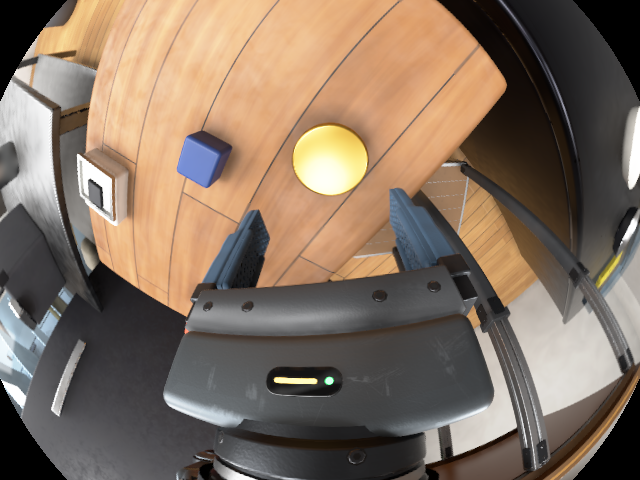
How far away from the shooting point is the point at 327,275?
16.07 inches

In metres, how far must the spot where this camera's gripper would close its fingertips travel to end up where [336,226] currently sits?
0.187

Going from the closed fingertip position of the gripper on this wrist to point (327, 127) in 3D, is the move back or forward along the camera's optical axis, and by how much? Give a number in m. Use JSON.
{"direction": "forward", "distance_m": 0.056}

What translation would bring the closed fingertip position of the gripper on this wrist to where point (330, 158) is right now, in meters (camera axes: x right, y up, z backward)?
(0.008, 0.076, -0.078)

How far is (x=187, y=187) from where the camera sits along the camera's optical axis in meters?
0.296

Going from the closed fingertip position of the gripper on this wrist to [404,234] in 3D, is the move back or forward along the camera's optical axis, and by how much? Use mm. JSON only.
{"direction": "back", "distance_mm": 39}

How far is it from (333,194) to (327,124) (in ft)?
0.287

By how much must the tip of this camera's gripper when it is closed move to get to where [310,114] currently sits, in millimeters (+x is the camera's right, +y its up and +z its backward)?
(-16, 141, -82)

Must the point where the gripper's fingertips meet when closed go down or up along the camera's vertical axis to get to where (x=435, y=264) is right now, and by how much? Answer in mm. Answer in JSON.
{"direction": "down", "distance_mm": 29}

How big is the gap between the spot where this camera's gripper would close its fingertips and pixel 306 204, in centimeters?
16.8

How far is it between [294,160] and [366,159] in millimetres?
84

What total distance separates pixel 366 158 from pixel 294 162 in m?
0.084

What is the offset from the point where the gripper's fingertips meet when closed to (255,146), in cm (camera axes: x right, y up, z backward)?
(-9.3, 11.0, -10.8)

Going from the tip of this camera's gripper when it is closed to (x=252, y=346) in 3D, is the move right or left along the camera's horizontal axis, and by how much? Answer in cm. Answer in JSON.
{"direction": "left", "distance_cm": 2.3}

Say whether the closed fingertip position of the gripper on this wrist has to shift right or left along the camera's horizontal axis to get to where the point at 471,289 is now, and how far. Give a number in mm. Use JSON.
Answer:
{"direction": "right", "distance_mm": 53}

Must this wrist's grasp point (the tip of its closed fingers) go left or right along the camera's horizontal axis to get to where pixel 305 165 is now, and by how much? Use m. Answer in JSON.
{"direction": "left", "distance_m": 0.021}

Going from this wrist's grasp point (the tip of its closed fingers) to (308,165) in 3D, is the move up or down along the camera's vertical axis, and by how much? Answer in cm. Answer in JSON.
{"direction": "up", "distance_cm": 6.9}

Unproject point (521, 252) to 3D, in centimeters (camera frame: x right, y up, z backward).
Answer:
(193.1, -12.0, -135.2)

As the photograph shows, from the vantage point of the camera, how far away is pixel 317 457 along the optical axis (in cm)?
2.3

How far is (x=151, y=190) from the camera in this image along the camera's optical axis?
0.972ft
